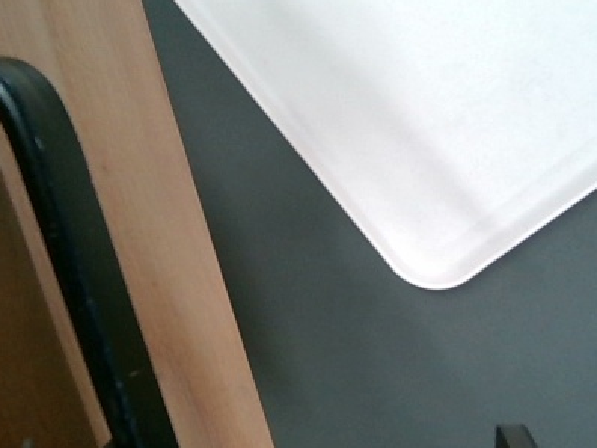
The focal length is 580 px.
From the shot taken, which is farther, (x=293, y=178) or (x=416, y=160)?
(x=293, y=178)

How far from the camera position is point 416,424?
1.313 feet

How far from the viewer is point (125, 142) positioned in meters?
0.20

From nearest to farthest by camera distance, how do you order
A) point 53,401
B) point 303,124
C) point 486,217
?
point 53,401 < point 486,217 < point 303,124

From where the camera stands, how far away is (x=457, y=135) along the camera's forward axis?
344mm

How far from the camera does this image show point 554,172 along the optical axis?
329 mm

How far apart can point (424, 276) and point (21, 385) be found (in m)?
0.27

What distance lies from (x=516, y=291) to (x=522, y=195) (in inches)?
2.45

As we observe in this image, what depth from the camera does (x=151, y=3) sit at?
40.0 cm

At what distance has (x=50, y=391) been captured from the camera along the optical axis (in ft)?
0.48

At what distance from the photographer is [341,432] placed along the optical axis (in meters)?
0.42

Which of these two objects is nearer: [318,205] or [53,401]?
[53,401]

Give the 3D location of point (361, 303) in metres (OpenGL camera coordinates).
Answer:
(0.043, -0.055, -0.394)

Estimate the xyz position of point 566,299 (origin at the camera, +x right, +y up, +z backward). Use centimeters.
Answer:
(16.6, -4.7, -34.4)

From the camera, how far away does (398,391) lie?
1.310 feet

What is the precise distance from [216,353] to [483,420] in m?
0.24

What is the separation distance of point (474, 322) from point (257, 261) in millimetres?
155

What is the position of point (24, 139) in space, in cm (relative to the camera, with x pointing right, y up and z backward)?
(-5.2, 1.6, -11.7)

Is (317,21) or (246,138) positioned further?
(246,138)

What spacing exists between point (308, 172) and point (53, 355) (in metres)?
0.25

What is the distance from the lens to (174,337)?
196 millimetres

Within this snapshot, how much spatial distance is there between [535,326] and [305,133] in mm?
192

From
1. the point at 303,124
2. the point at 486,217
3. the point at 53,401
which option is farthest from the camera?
the point at 303,124
